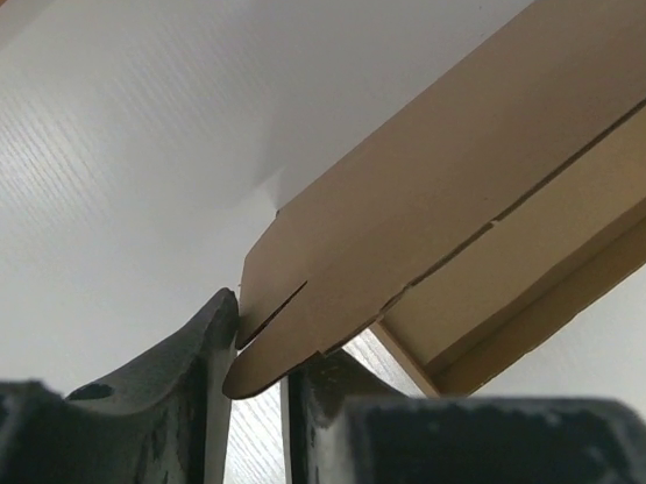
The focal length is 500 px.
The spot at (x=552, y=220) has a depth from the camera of 0.28 m.
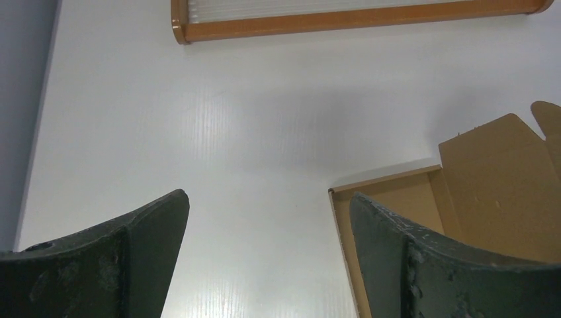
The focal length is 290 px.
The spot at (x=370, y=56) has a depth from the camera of 0.38 m.
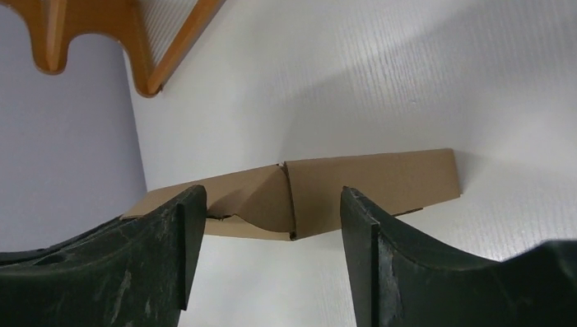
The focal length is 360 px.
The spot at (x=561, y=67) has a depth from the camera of 0.17 m.
